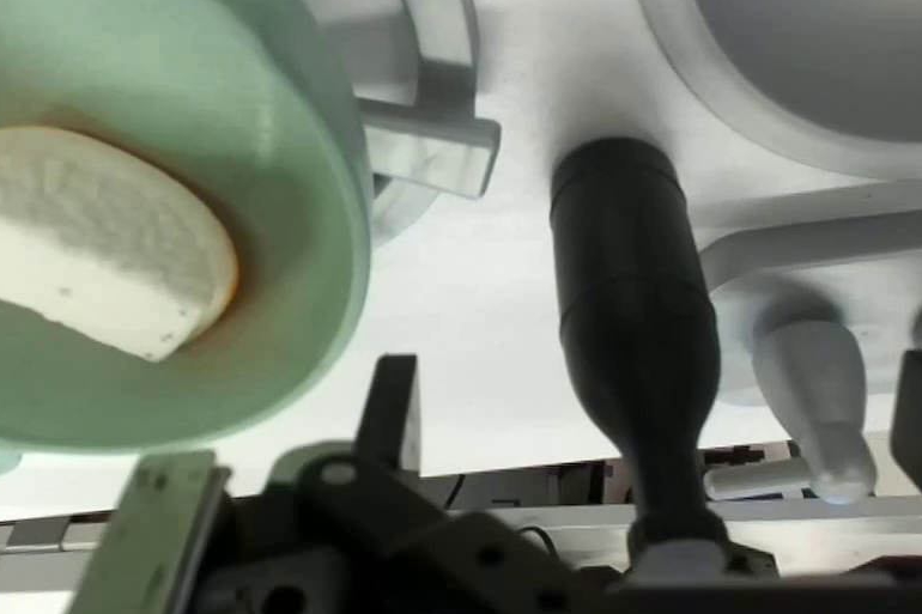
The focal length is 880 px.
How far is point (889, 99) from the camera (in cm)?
21.1
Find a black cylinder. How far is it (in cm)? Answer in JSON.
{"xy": [634, 303], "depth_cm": 18.1}
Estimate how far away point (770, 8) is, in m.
0.200
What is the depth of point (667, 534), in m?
0.145
